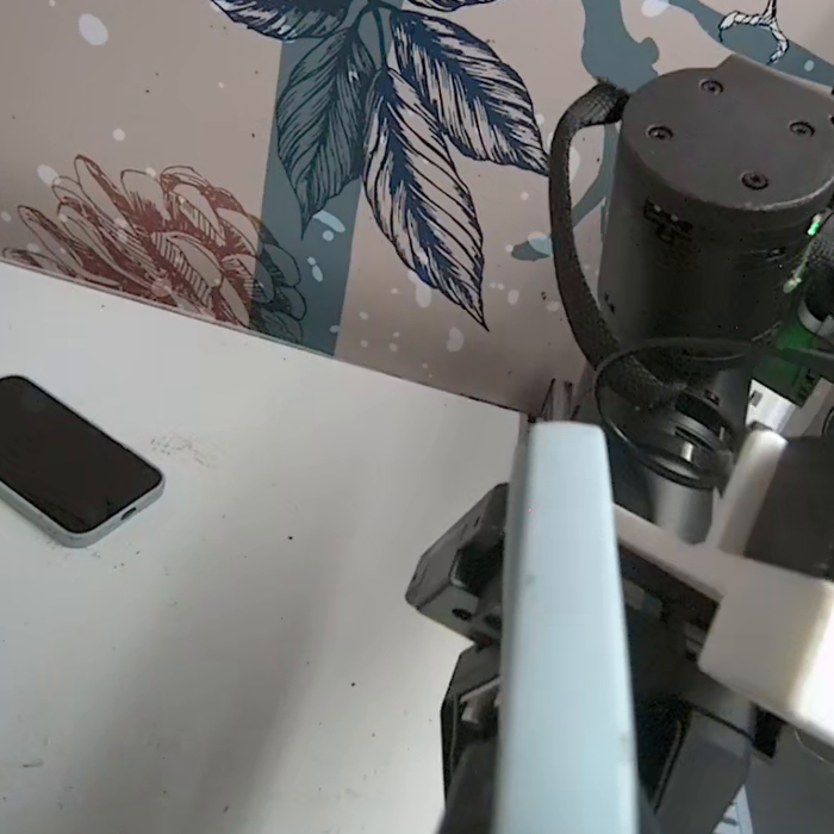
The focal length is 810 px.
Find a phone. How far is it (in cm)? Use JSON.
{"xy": [31, 449], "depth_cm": 53.0}
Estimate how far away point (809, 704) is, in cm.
12.0
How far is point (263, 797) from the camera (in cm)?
41.1
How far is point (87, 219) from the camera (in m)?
0.745
